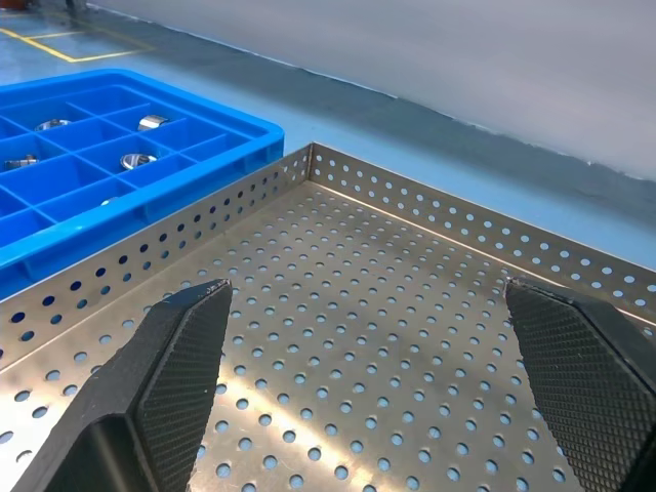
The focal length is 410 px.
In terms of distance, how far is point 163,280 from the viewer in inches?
11.39

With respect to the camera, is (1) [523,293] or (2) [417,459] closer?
(1) [523,293]

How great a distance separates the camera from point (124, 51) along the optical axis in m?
0.759

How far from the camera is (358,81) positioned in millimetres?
682

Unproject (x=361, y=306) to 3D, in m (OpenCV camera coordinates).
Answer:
(0.028, 0.044, 0.295)

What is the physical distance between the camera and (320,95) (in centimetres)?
64.1

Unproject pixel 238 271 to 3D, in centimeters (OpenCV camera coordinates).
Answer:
(-6.4, 1.8, 30.7)

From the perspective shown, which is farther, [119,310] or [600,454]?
[119,310]

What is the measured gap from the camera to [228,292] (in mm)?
99

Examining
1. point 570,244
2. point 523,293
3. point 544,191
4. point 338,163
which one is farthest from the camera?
point 544,191

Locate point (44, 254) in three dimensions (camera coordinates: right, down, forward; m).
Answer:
(-0.153, 0.004, 0.221)

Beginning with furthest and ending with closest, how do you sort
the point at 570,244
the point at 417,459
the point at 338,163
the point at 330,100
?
1. the point at 330,100
2. the point at 338,163
3. the point at 570,244
4. the point at 417,459

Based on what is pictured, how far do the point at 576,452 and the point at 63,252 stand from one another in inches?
9.99

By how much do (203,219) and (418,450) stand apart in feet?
0.706

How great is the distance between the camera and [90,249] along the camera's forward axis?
247 mm

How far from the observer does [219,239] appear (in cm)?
33.4

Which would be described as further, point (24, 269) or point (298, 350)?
point (298, 350)

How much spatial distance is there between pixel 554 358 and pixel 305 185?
14.15 inches

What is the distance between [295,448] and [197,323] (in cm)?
16.0

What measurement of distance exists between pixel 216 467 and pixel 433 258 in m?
0.235

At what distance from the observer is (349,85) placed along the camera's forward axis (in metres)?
0.705

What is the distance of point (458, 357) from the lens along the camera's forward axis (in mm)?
269

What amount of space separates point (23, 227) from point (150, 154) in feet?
0.475
